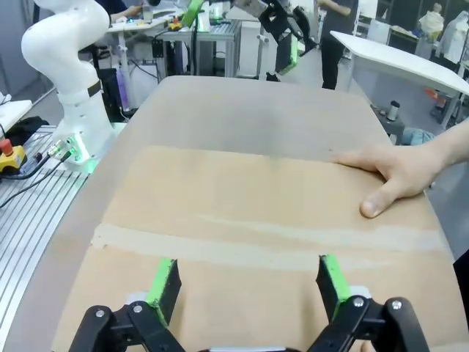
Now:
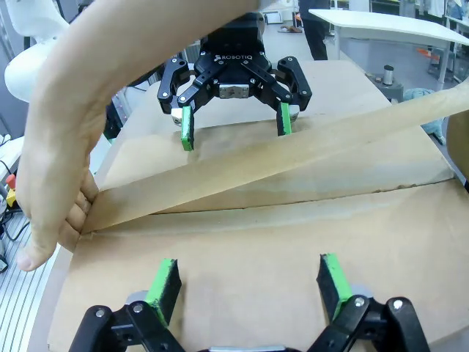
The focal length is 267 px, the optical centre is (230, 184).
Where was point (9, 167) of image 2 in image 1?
[6, 131]
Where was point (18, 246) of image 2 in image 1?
[3, 214]
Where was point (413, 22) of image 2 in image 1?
[427, 64]
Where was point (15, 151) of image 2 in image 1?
[13, 114]
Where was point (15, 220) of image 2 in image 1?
[2, 186]
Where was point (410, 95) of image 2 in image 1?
[409, 134]
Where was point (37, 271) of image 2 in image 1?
[19, 245]
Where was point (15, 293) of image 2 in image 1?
out of view
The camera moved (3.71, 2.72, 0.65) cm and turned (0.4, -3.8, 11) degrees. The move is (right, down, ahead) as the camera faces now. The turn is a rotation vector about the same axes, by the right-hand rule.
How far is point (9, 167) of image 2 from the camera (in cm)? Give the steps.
Match in image 1: (6, 131)
Lens distortion: too large to triangulate
Depth by eye: about 72.0 cm
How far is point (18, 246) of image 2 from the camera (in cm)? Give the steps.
Match in image 1: (3, 214)
Lens distortion: too large to triangulate
Depth by eye: about 57.0 cm
